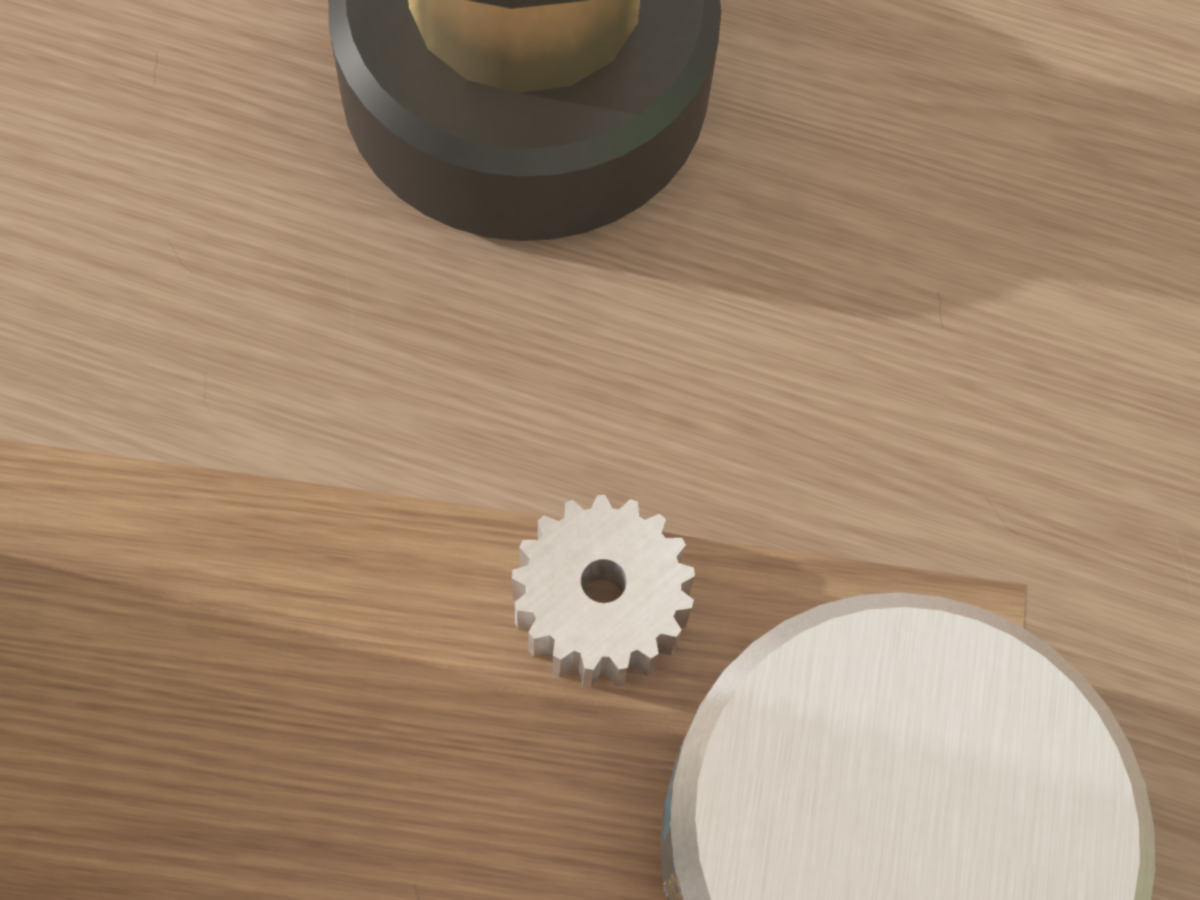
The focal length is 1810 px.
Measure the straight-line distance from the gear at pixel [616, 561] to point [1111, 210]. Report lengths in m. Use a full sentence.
The estimated distance from point [1111, 210] to the gear at pixel [616, 561] is 0.141 m.

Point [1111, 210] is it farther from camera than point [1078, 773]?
Yes

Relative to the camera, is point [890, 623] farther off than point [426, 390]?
No

